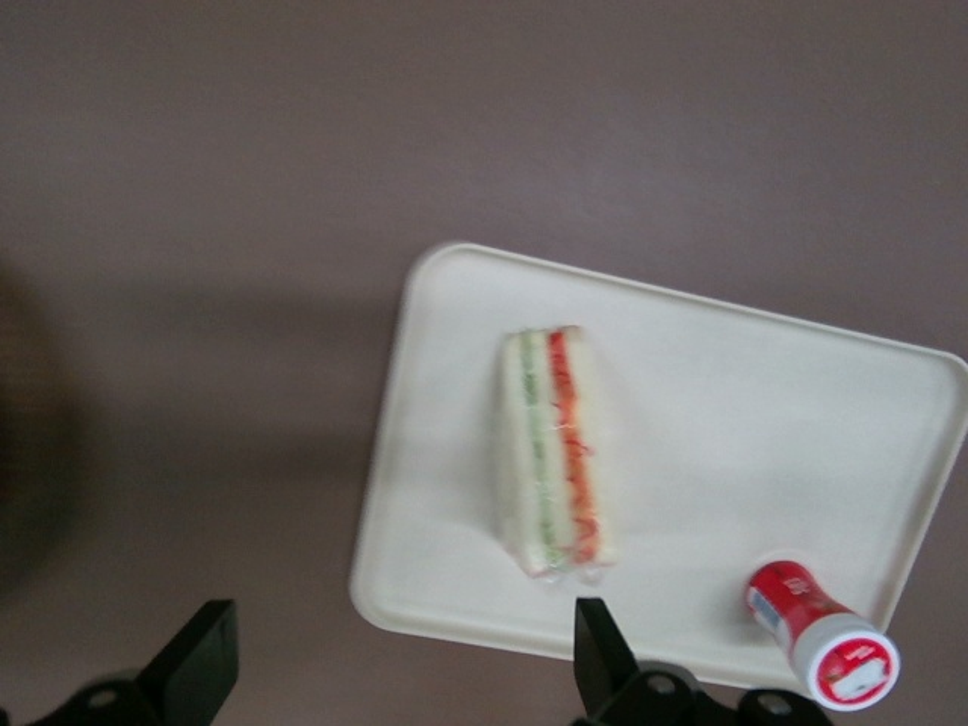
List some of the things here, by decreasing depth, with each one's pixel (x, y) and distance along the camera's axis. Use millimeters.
- white tray: [753, 437], 386 mm
- brown round object: [40, 430], 370 mm
- wrapped sandwich: [554, 504], 339 mm
- red and white bottle: [844, 663], 327 mm

